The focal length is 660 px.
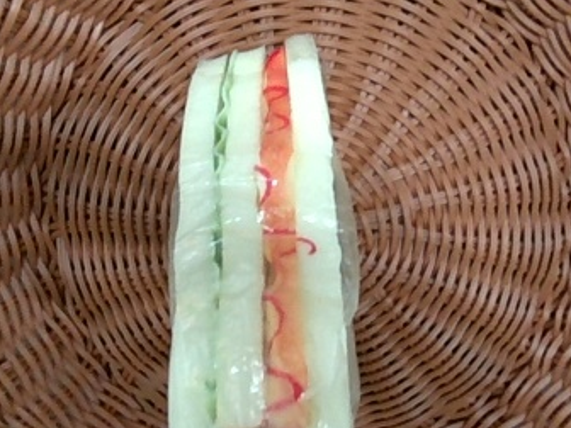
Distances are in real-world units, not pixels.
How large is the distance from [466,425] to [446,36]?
16.2cm

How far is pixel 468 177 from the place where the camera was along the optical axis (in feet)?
0.849

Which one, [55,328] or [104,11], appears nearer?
[104,11]

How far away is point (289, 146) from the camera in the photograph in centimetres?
20.8

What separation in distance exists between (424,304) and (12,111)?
17.8cm

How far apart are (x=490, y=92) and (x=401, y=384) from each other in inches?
4.94

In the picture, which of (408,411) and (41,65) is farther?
(408,411)

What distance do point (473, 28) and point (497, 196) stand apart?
0.065m

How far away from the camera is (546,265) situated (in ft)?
0.873

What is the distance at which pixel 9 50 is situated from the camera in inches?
9.28

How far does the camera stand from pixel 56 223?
0.275 m

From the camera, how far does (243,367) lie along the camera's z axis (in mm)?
170

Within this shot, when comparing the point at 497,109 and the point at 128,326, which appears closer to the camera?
the point at 497,109

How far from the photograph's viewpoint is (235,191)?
0.202 meters

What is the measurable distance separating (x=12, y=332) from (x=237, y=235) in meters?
0.125

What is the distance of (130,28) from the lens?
0.260 metres

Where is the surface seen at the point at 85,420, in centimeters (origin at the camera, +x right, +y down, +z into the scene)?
(-8.3, 8.6, 27.1)

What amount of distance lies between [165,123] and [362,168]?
0.080 metres

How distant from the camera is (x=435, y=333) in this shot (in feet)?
0.895

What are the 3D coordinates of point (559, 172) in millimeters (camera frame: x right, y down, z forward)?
(109, -16, 261)

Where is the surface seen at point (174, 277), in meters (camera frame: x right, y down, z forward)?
(-0.033, 0.019, 0.193)
